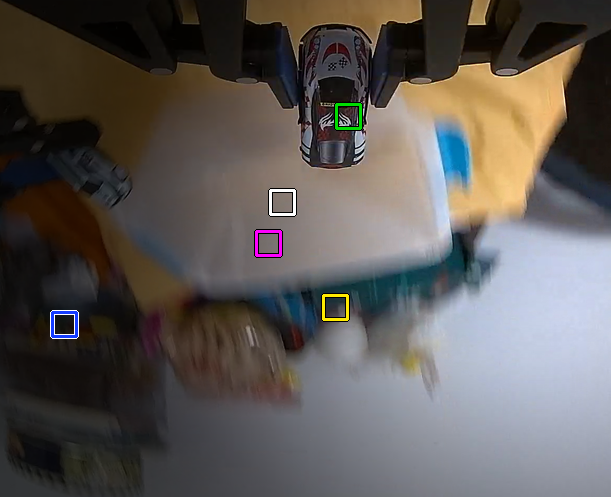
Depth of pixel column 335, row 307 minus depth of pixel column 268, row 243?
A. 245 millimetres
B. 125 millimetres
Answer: A
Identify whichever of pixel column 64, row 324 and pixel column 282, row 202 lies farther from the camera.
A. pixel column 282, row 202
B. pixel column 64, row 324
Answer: B
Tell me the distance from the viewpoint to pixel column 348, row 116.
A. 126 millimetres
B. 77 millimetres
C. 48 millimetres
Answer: A
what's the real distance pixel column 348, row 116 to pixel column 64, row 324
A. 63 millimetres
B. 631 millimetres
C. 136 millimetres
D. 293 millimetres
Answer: B
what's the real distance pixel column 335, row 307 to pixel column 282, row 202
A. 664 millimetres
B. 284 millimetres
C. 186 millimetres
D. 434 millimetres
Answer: B
